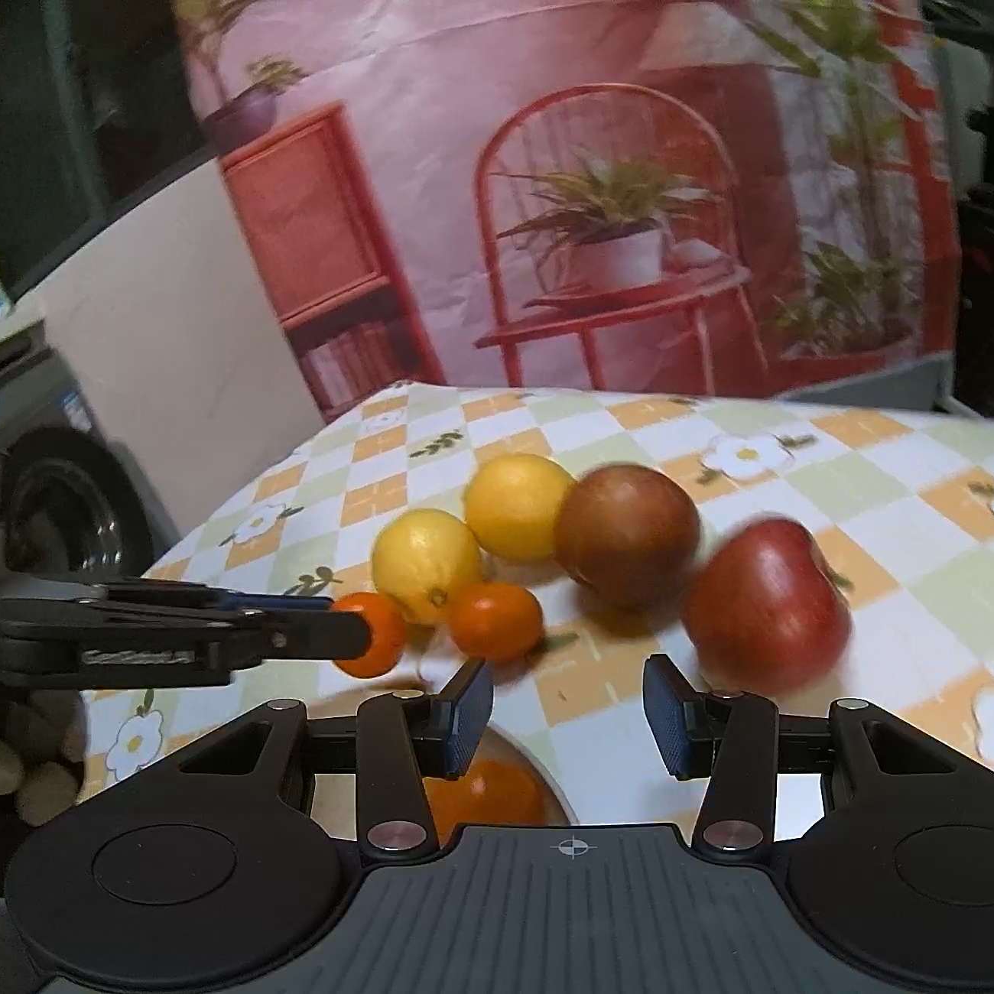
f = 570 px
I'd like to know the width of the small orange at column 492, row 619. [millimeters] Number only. 41
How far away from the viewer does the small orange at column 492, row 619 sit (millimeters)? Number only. 238
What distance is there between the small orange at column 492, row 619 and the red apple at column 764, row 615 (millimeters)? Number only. 115
